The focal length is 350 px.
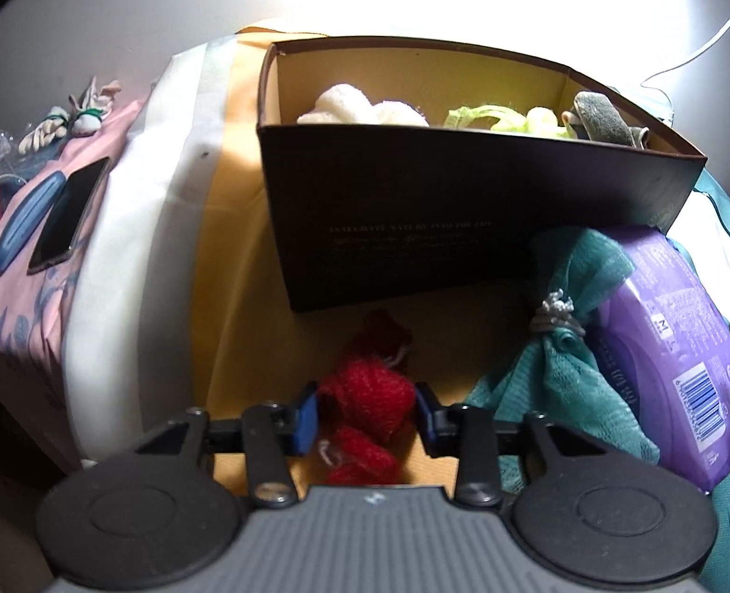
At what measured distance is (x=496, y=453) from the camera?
7.3 cm

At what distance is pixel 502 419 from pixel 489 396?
0.59 inches

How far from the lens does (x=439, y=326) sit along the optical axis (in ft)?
0.625

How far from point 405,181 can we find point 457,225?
3.9 centimetres

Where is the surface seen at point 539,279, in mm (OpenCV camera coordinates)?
(88, -9, 161)

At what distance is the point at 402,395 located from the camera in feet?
0.426

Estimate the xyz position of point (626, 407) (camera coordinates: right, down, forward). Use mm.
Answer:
(106, 45, 106)

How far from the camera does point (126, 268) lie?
8.39 inches

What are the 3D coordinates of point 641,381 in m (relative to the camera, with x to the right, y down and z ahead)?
(0.121, 0.037, 0.114)

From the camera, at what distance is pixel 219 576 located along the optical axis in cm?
3.6

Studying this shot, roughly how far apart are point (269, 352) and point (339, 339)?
0.038 metres

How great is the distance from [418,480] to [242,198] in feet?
0.848

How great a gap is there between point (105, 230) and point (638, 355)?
0.330 metres

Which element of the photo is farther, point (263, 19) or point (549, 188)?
point (263, 19)

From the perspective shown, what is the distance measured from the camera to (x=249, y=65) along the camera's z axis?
345 millimetres

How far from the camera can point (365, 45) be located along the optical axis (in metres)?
0.251

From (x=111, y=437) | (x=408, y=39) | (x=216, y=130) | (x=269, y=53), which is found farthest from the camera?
(x=216, y=130)

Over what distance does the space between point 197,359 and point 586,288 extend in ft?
0.727

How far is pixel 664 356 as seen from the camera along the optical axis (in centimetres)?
10.9

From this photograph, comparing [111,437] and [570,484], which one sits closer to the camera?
[570,484]

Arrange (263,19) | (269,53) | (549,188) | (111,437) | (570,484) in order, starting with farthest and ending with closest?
(263,19) > (269,53) > (111,437) > (549,188) > (570,484)

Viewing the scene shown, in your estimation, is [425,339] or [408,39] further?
[408,39]

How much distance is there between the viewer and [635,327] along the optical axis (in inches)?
4.83
